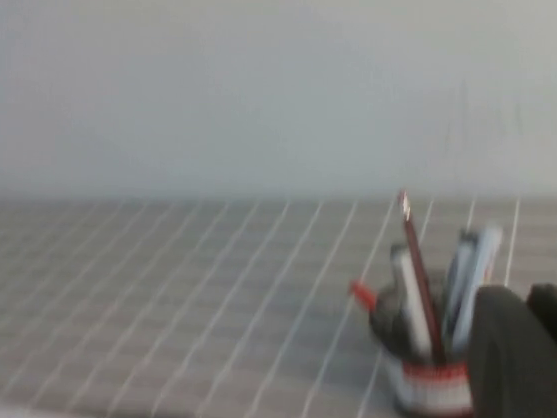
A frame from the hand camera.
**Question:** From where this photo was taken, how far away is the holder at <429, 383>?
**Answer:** around 442 mm

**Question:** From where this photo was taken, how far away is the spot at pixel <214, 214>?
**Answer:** around 886 mm

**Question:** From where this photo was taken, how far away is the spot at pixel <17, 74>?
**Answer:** around 927 mm

